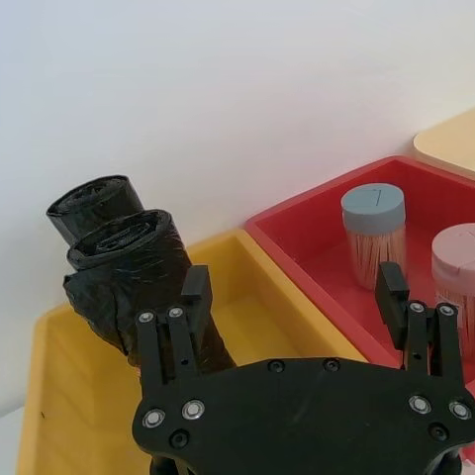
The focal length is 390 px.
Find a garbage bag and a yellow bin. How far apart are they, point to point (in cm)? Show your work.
Garbage bag: at (107, 198), depth ≈ 22.3 cm
Yellow bin: at (84, 393), depth ≈ 30.4 cm
Difference in the image plane ≈ 15.5 cm
Depth difference = 30.4 - 22.3 = 8.1 cm
Total distance = sqrt(difference in the image plane^2 + depth difference^2) = sqrt(15.5^2 + 8.1^2) = 17.5 cm
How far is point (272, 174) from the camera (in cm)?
35.8
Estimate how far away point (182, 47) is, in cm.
28.7
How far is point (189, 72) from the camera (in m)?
0.295
